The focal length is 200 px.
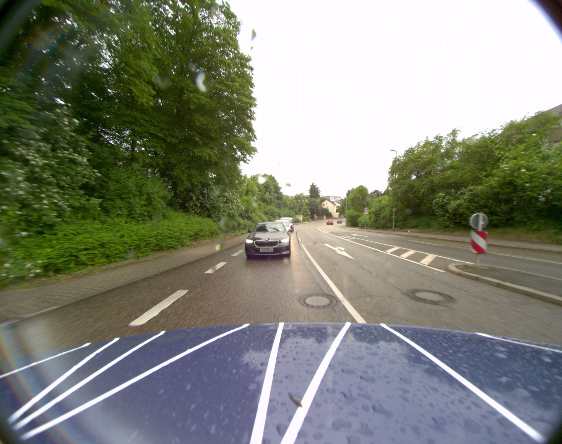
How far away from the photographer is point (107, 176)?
26.9ft

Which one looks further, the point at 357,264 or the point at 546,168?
the point at 546,168

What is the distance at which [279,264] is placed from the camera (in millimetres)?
7622

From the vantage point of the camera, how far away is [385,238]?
17.5 metres

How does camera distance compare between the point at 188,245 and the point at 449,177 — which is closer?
the point at 188,245

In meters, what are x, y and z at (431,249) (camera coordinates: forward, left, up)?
(10.78, -8.18, -1.39)

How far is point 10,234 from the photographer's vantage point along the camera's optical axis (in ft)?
14.9

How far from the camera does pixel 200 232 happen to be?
11598 mm

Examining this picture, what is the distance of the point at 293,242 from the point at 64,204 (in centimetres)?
1172

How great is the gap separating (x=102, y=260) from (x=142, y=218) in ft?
8.63

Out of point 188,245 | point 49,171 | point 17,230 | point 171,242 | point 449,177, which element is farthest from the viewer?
point 449,177

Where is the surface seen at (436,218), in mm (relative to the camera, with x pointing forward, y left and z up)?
(19167, -15006, 530)

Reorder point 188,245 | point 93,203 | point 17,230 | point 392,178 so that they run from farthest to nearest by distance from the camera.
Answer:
point 392,178 > point 188,245 > point 93,203 > point 17,230

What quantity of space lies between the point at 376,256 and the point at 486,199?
36.2 ft

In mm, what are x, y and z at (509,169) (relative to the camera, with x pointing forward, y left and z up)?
(11281, -12999, 3105)

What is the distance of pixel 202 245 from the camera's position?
1151cm

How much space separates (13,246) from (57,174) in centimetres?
228

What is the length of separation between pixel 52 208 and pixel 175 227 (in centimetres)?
395

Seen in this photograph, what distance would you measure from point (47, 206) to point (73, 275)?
1.98 meters

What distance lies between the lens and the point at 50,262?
4.93 m

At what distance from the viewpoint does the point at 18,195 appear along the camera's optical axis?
4343 mm

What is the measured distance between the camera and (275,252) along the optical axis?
7.48 metres

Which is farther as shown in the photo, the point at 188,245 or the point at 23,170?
the point at 188,245
